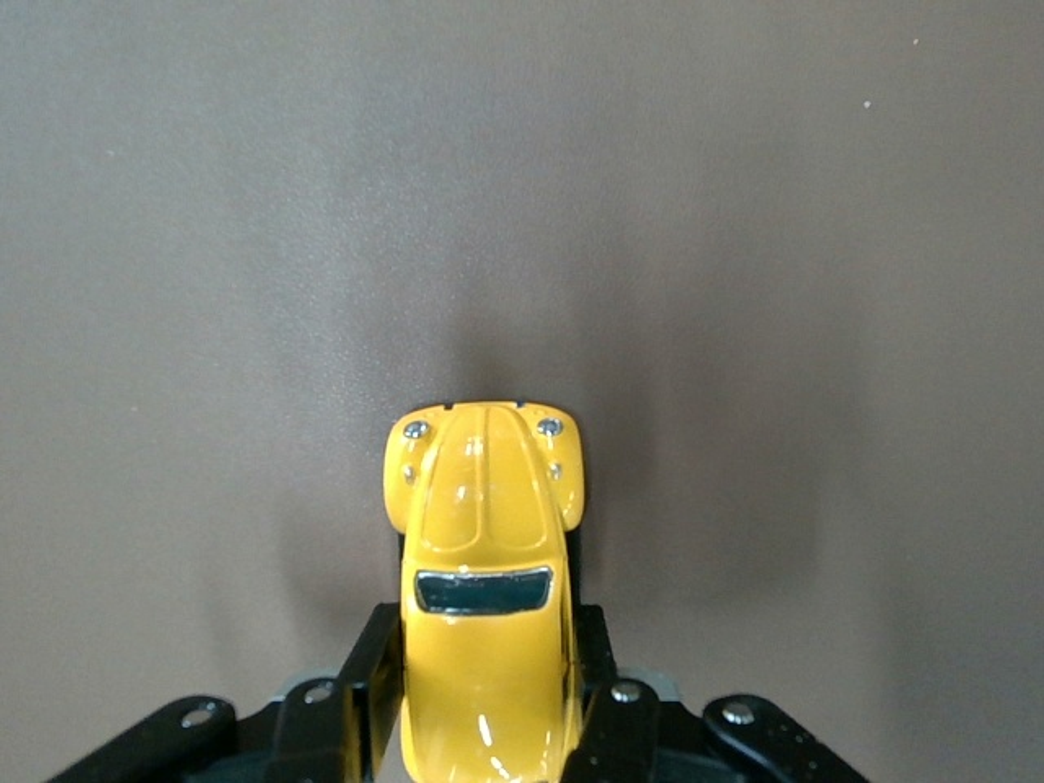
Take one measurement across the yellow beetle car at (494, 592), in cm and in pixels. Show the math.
Actual size ≈ 3.7 cm
Edges: (402, 592), (570, 592)
Size in pixels = 570 - 402 = 168 px
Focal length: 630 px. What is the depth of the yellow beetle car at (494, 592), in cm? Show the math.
Distance = focal length × actual size / size in pixels = 630 × 3.7 / 168 = 13.9 cm
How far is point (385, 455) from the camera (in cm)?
14.9
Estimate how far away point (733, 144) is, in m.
0.16
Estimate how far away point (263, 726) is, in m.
0.11
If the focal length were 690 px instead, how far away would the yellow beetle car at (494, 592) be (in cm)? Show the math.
Distance = focal length × actual size / size in pixels = 690 × 3.7 / 168 = 15.2 cm
